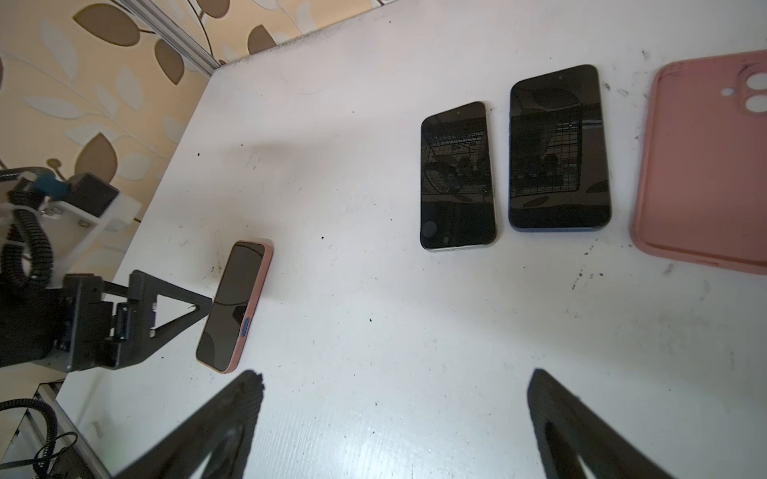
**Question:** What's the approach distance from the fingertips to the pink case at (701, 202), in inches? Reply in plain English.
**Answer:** Counting only the direction the gripper points, the pink case at (701, 202) is ahead of the jaw tips by 4.2 in.

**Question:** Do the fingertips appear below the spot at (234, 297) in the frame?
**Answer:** Yes.

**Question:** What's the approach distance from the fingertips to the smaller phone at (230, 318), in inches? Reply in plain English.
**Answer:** Counting only the direction the gripper points, the smaller phone at (230, 318) is ahead of the jaw tips by 7.6 in.

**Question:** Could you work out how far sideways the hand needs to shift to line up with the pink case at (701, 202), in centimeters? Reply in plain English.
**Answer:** To be in line with the pink case at (701, 202), the fingertips should slide 21.0 cm right.

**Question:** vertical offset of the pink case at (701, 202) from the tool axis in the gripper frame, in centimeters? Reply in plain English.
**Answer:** The up/down offset of the pink case at (701, 202) from the tool axis, in the gripper frame, is 2.4 cm up.

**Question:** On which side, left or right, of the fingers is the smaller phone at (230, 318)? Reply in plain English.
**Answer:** With respect to the fingers, the smaller phone at (230, 318) is located on the left.

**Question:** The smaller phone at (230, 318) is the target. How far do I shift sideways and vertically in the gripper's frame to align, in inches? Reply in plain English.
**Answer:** Aligning the claw with the smaller phone at (230, 318) in the gripper's frame takes 7.9 in left and 5.9 in down.

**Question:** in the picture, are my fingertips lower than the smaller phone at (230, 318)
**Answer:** Yes.

